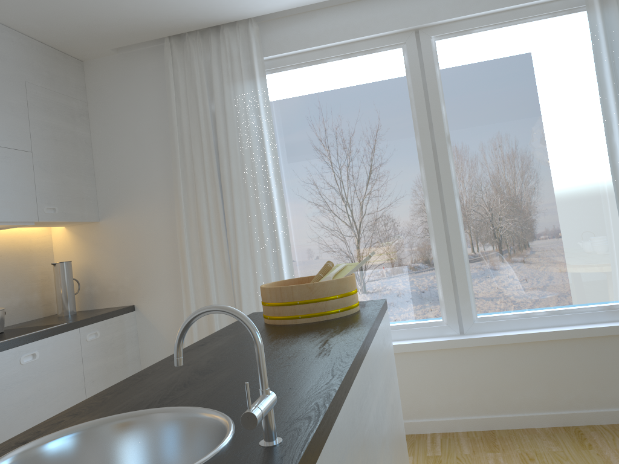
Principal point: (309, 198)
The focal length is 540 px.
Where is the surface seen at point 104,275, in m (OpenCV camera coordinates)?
(-1.42, 0.53, 3.71)

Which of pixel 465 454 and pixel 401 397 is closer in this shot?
pixel 465 454

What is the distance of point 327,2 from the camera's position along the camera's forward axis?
344cm

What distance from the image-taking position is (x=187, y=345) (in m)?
3.46

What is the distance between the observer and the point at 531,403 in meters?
3.09

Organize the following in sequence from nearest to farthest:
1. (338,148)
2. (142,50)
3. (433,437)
(433,437) → (338,148) → (142,50)

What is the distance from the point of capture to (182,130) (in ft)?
11.7

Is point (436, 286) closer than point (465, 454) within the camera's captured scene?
No

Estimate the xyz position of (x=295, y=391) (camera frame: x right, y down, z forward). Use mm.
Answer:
(-27, 386, 1065)

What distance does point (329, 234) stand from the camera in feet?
11.4

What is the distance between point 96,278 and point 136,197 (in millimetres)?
638

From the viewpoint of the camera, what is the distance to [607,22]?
3.06 metres

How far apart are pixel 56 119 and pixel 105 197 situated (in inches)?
24.1

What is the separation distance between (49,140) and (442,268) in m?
2.57

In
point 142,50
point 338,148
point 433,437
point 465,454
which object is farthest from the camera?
point 142,50

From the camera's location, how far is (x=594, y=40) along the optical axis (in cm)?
308

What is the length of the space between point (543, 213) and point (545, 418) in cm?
118

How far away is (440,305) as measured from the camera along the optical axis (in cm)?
329

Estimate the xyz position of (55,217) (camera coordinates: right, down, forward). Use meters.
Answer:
(-1.57, 0.12, 3.30)

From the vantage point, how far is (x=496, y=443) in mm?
2935

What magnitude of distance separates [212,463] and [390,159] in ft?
9.18

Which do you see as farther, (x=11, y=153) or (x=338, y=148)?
(x=338, y=148)

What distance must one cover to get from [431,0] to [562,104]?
1.01 meters
